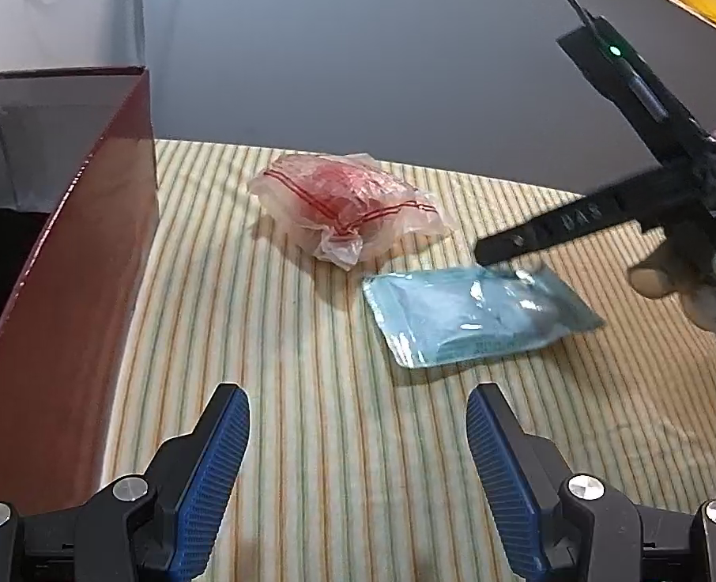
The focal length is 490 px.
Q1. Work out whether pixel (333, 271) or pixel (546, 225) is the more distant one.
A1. Pixel (333, 271).

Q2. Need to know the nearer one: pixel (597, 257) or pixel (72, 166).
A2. Pixel (72, 166).

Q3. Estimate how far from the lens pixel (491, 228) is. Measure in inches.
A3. 13.3 inches.

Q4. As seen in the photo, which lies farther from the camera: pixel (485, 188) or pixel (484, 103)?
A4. Pixel (484, 103).

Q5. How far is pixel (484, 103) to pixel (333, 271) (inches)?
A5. 21.0 inches.

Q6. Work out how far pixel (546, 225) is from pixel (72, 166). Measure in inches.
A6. 10.2 inches.

